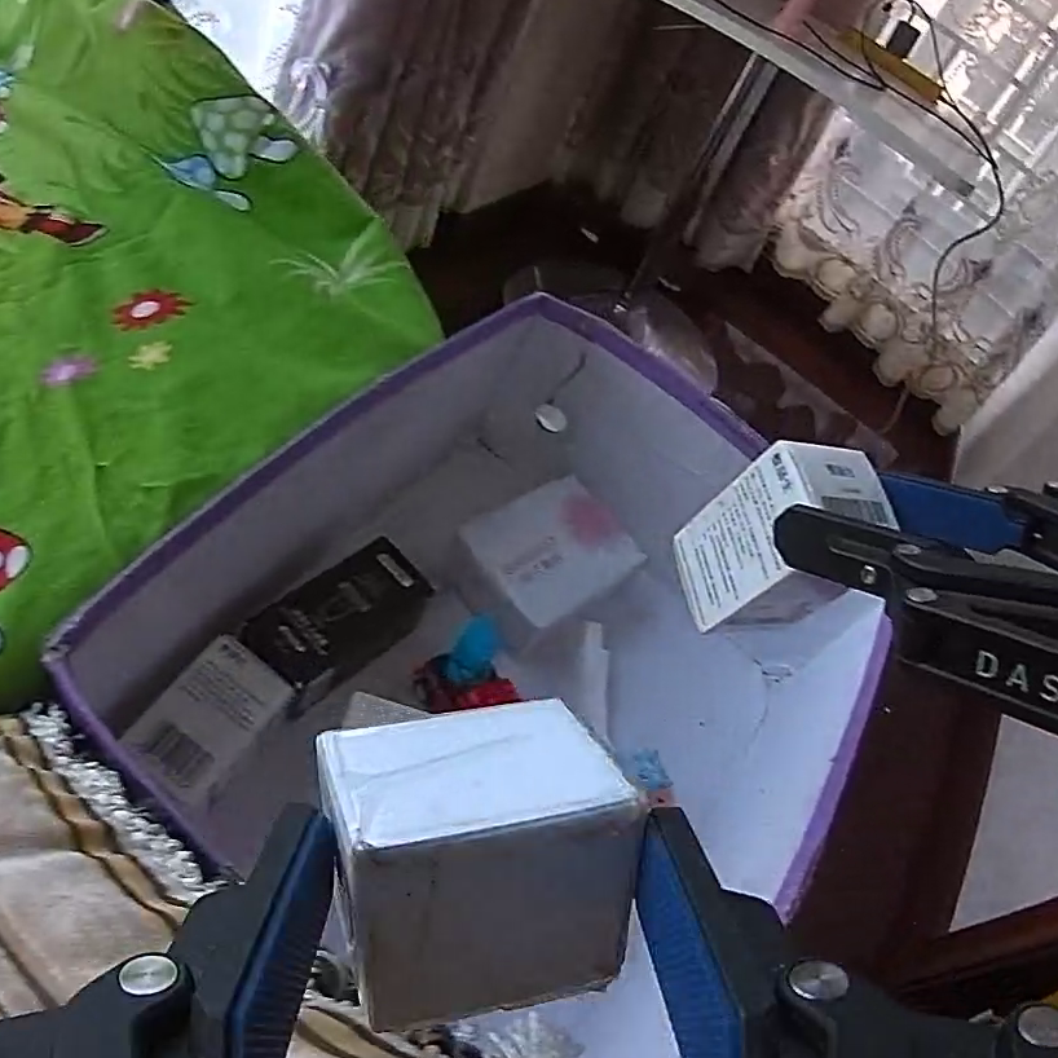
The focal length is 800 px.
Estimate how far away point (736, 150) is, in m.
1.358
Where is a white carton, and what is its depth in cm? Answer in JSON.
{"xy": [734, 576], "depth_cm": 24.7}
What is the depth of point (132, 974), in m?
0.074
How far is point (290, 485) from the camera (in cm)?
30.4
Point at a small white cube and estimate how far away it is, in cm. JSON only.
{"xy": [489, 832], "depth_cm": 10.6}
